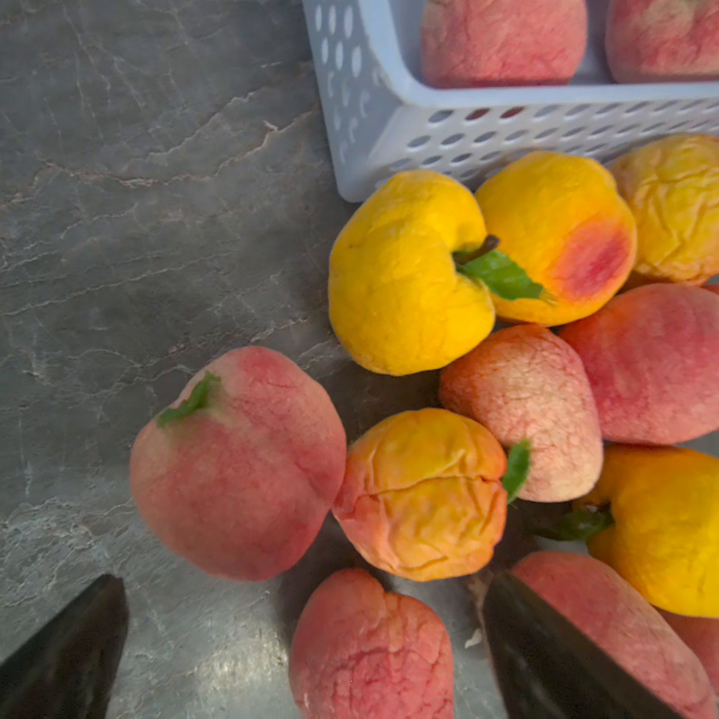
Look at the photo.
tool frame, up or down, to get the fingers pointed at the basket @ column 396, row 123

up

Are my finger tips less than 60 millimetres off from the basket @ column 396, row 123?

nope

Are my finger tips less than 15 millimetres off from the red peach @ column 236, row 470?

nope

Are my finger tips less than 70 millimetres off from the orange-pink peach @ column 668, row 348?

nope

